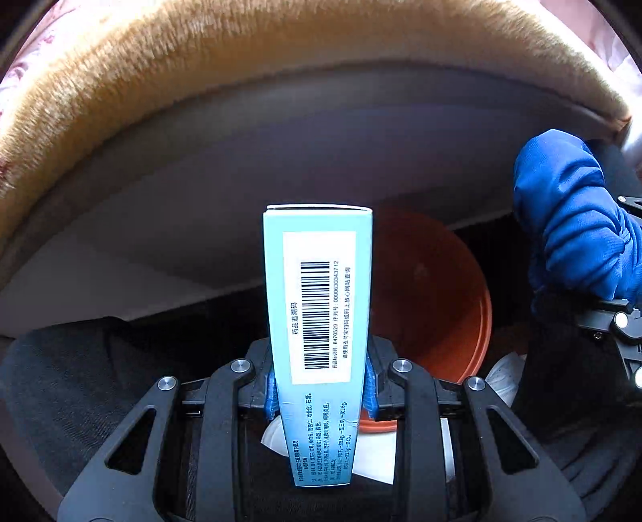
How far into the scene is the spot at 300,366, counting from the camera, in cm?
roughly 6.6 cm

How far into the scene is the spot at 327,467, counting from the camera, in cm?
roughly 7.9 cm

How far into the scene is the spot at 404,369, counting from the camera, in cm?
roughly 7.1 cm

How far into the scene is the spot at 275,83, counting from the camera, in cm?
roughly 7.0 cm

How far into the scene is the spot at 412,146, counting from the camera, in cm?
roughly 15.4 cm

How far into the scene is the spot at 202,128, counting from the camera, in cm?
roughly 8.1 cm

